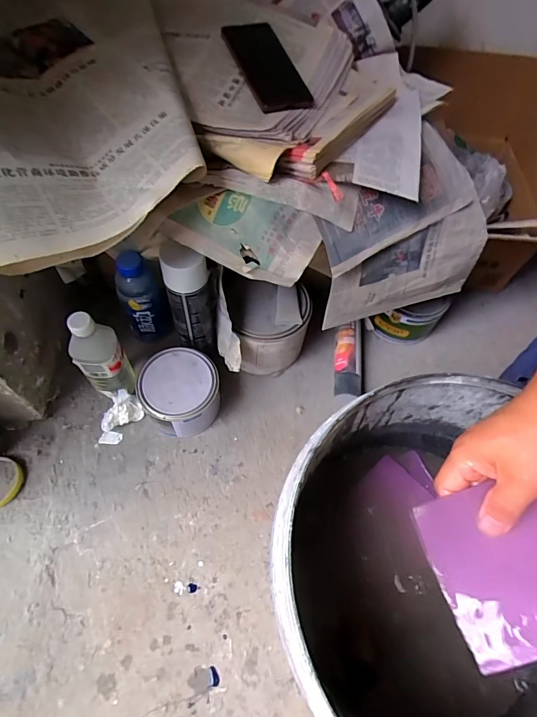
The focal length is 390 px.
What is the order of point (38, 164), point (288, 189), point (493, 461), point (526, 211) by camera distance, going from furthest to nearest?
point (526, 211) → point (288, 189) → point (38, 164) → point (493, 461)

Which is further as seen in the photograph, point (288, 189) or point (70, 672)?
point (70, 672)

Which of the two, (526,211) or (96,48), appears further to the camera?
(526,211)

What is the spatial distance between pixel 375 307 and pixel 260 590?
473 millimetres

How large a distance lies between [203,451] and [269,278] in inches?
13.66

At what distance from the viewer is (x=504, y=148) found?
39.62 inches

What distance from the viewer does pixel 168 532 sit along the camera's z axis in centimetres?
62.0

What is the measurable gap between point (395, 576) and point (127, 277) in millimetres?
558

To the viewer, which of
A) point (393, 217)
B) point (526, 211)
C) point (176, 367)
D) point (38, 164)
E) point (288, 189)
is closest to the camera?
point (38, 164)

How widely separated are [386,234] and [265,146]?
191 millimetres

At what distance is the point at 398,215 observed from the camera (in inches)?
20.55

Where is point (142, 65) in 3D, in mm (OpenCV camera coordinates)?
(-151, -351, 464)

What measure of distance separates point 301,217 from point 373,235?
0.352ft

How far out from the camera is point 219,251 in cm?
47.8

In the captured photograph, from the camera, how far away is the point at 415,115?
0.574 metres

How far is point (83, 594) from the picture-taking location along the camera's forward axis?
1.878 ft

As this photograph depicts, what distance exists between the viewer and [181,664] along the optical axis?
0.540 meters

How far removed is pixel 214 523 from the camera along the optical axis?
2.067 ft

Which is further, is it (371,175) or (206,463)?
(206,463)

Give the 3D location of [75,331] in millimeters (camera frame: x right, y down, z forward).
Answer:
(-262, -36, 527)

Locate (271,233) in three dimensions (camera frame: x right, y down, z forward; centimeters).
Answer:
(0.4, -14.7, 45.7)

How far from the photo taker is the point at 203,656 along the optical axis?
0.545m

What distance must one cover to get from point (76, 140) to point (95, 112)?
47mm
